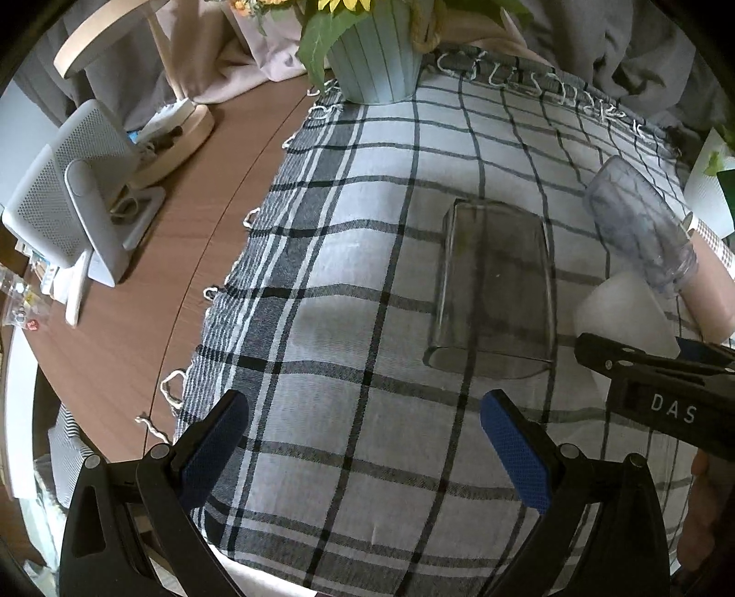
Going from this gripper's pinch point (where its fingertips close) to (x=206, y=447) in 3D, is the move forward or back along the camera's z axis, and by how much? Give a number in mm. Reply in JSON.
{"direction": "back", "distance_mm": 61}

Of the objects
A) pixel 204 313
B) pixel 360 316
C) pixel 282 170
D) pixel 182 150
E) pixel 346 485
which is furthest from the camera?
pixel 182 150

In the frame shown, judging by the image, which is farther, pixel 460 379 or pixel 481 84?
pixel 481 84

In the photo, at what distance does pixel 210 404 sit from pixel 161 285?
135 mm

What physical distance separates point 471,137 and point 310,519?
0.353 m

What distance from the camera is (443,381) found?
16.1 cm

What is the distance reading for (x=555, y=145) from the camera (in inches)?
8.81

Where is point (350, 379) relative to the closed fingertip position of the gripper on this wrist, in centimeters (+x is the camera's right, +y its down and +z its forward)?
(-0.8, 0.6, 3.7)

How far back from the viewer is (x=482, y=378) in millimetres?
158

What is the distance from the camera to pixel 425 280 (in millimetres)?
184

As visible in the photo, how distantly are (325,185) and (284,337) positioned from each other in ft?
0.442

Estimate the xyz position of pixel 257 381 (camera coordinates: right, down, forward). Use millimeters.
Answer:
(-70, 46, 173)

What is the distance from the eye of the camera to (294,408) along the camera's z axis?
16.5 centimetres

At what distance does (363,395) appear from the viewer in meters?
0.163

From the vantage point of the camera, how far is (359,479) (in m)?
0.146

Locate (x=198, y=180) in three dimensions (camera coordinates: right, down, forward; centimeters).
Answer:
(-20.0, -15.8, 27.1)

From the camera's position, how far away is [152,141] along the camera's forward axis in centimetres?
26.2

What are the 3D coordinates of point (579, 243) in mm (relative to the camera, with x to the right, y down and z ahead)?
(179, -57, 180)

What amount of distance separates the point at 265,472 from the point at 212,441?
100 mm

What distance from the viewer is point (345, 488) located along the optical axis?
14.4 centimetres

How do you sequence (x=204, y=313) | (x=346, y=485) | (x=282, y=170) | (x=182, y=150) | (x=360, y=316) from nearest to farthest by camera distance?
(x=346, y=485), (x=360, y=316), (x=204, y=313), (x=282, y=170), (x=182, y=150)

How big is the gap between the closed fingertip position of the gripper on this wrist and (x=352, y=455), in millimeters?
54

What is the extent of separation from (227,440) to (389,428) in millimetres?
99

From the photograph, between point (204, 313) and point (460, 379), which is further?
point (204, 313)

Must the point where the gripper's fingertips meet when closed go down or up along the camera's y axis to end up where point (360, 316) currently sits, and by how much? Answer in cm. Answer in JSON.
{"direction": "up", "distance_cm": 3.2}

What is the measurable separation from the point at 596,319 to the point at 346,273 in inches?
6.54

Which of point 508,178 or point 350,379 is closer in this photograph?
point 350,379
